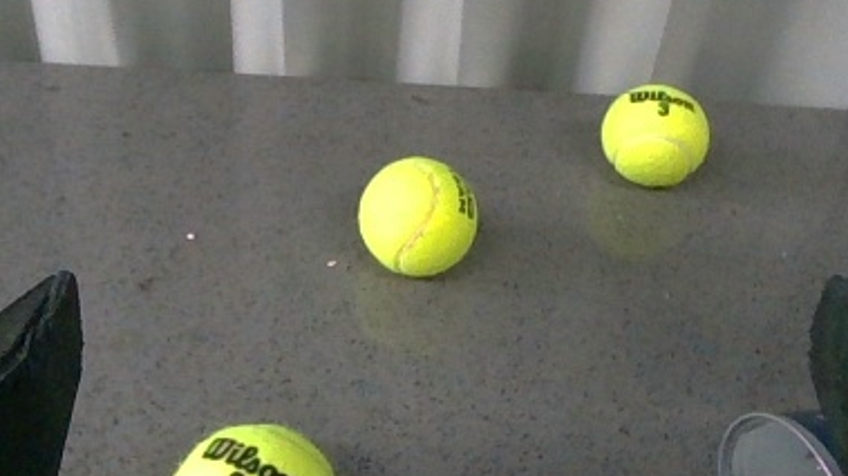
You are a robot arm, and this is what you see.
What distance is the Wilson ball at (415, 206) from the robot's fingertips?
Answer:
My estimate: 38.8 cm.
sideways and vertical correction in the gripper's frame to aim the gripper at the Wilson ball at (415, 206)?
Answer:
Move 2.3 cm right and 21.3 cm down.
